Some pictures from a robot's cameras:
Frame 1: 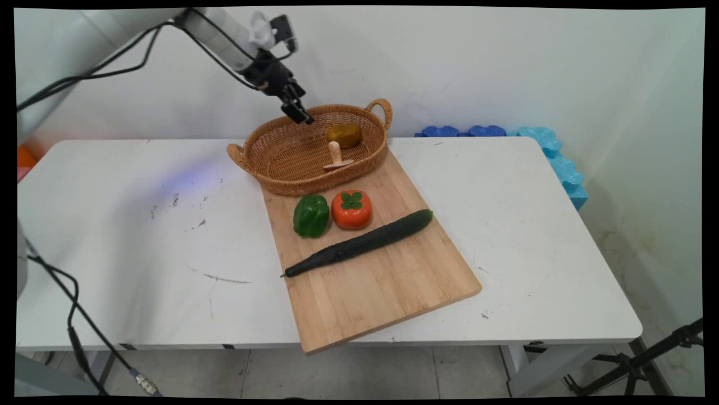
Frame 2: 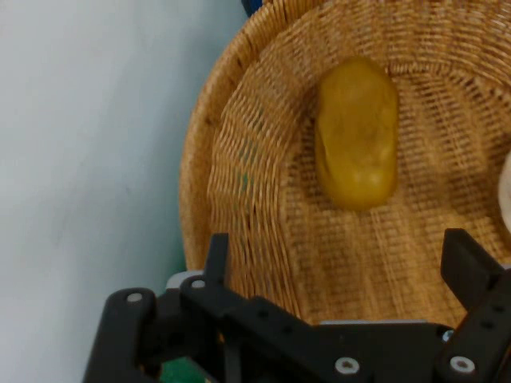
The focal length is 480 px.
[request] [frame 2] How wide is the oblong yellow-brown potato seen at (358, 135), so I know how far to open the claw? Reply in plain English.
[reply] Edge to edge, the oblong yellow-brown potato seen at (358, 135) spans 4.4 cm.
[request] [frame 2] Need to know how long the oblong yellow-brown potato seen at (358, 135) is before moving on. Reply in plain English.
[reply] The estimated length of the oblong yellow-brown potato seen at (358, 135) is 8.8 cm.
